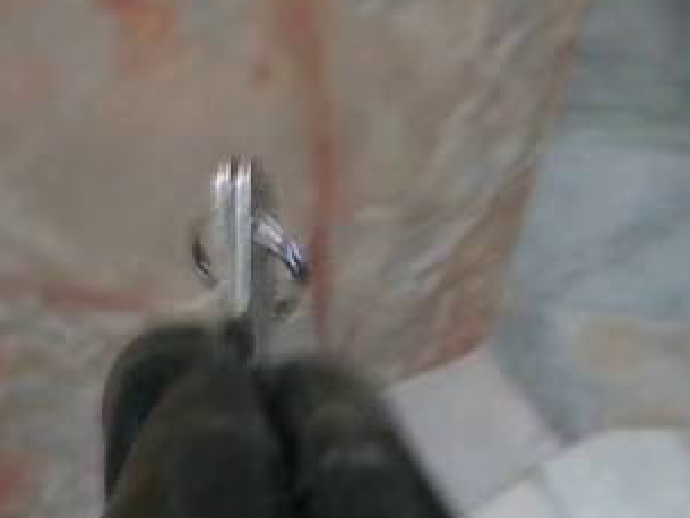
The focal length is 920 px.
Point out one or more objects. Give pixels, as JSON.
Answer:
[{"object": "key ring", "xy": [254, 247]}]

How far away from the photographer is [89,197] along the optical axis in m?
0.406

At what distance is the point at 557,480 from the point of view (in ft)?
2.805

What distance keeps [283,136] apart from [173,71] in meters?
0.073

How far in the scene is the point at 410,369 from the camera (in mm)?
637

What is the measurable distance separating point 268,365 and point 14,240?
13.35 inches

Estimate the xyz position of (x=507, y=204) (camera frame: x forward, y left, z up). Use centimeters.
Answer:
(56.8, -9.4, 3.1)

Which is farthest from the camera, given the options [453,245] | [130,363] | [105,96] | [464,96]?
[453,245]

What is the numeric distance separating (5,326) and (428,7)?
9.82 inches

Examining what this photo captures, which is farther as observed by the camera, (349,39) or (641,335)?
(641,335)

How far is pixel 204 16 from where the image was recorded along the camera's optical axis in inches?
14.93

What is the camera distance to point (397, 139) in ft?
1.582

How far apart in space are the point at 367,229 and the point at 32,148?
0.205 metres

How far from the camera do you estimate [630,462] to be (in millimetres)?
874

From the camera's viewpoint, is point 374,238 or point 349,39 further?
point 374,238

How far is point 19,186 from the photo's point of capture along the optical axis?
1.252ft

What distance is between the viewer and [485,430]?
0.879 m

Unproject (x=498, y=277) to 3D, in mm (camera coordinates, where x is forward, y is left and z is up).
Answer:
(614, -97, -13)
